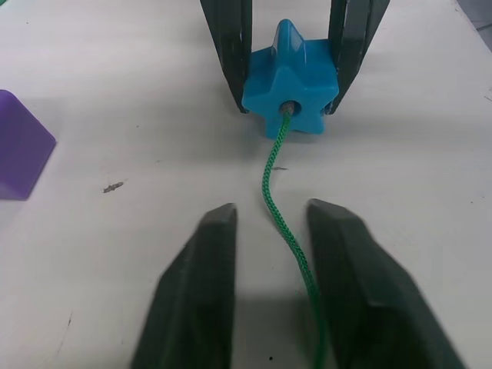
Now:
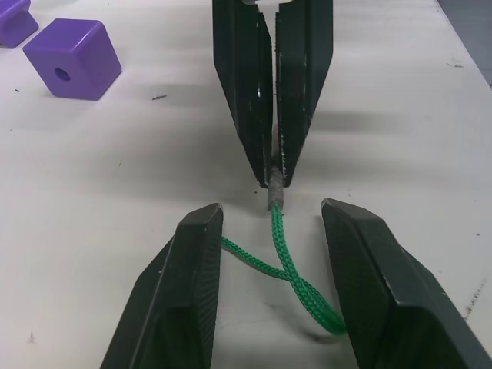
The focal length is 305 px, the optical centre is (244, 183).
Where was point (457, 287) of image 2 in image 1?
out of view
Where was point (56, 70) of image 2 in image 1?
out of view
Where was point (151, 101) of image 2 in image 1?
[104, 194]
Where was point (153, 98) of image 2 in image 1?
[105, 190]
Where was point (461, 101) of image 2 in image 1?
out of view
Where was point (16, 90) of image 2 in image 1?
out of view
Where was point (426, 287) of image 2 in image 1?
on the gripper
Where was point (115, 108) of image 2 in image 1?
[54, 210]
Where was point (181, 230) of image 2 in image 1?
on the gripper
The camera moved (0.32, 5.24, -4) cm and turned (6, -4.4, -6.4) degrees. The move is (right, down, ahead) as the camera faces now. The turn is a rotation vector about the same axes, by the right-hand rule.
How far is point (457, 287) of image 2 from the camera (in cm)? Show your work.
Same point in image 1: out of view, so can't triangulate
Depth: about 8.9 cm
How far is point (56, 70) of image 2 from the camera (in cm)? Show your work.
Same point in image 1: out of view, so can't triangulate
Depth: about 14.9 cm
